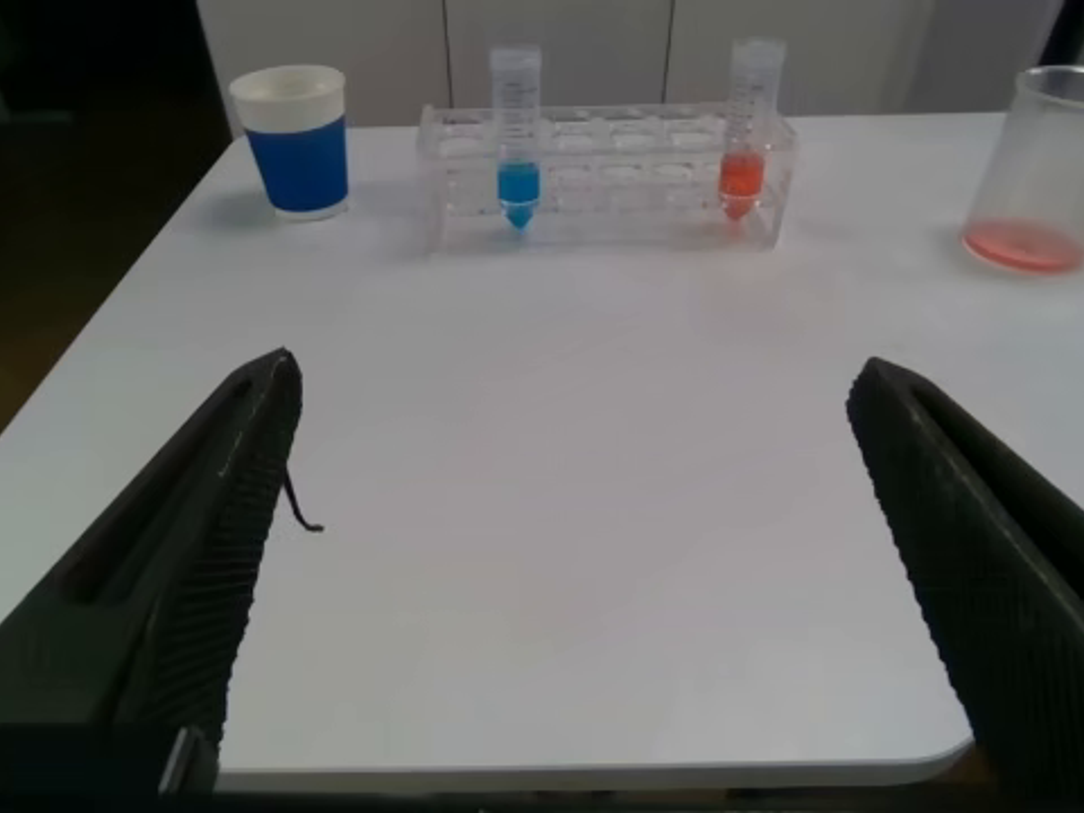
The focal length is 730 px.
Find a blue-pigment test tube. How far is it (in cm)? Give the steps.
Pixel: (511, 57)
Edge pixels: (516, 46), (516, 226)
Apparent size = 226 − 46 = 180 px
Real size ≈ 10.9 cm
Depth = focal length × real size / apparent size = 730 × 10.9 / 180 = 44.2 cm
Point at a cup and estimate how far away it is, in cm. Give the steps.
Pixel: (306, 181)
Edge pixels: (286, 66), (290, 220)
Apparent size = √((290 − 286)² + (220 − 66)²) = 154 px
Real size ≈ 10.8 cm
Depth = focal length × real size / apparent size = 730 × 10.8 / 154 = 51.2 cm
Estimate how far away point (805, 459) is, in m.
0.341
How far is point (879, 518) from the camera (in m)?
0.312
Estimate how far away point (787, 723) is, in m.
0.248
